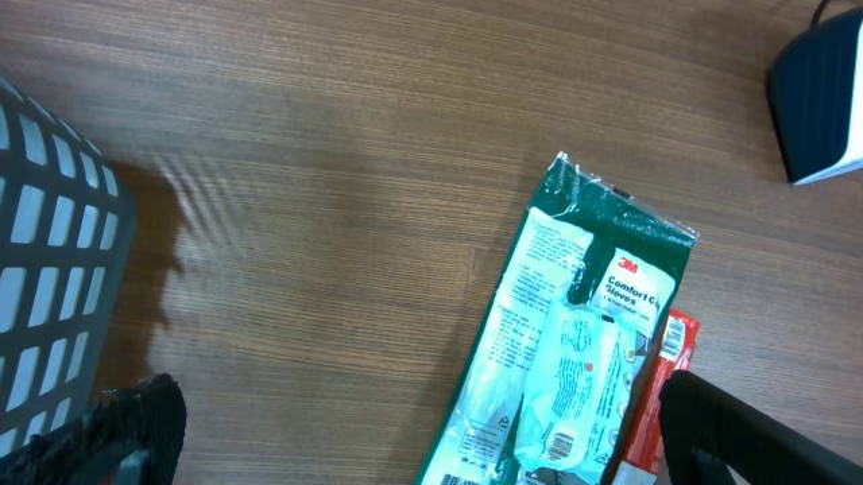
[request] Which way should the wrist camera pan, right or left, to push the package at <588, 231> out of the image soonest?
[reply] left
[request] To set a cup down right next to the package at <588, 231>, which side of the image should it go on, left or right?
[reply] right
